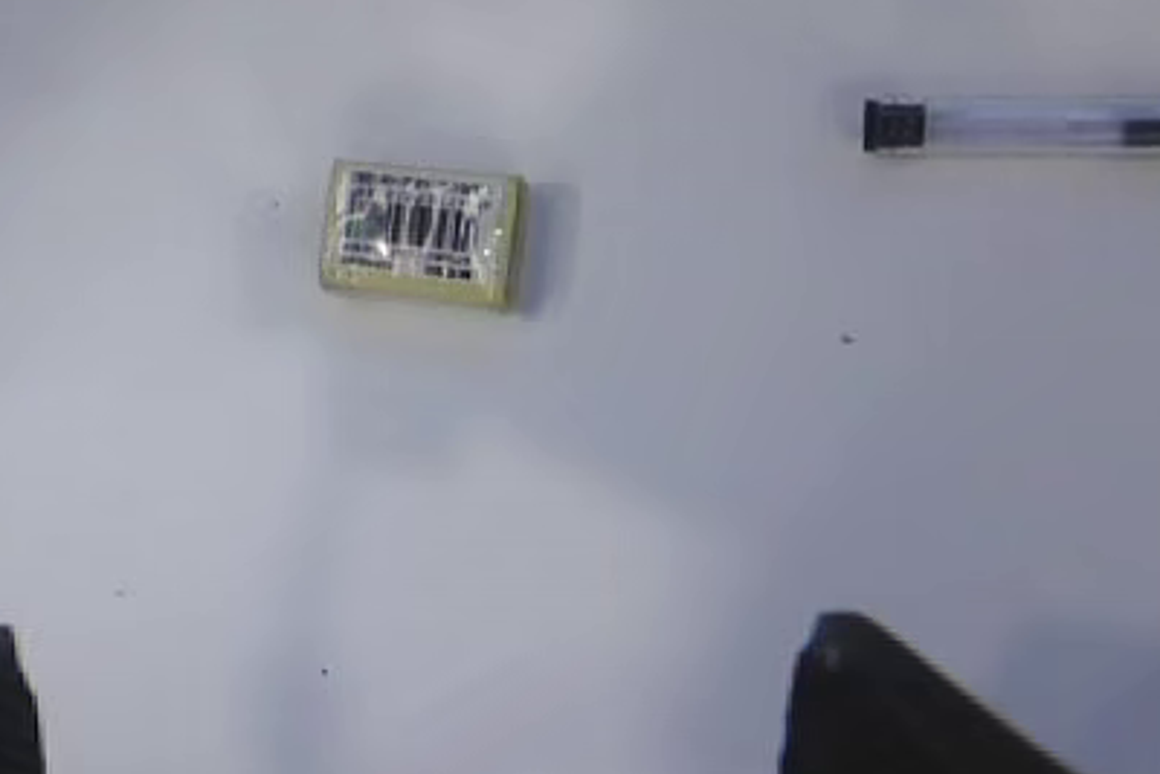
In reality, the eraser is 0.9 in wide.
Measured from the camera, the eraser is 9.0 in away.
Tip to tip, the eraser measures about 1.3 in.
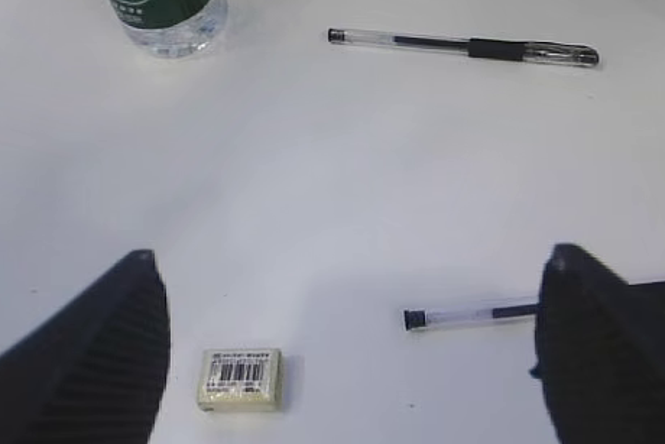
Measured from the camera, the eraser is 11.3 in away.
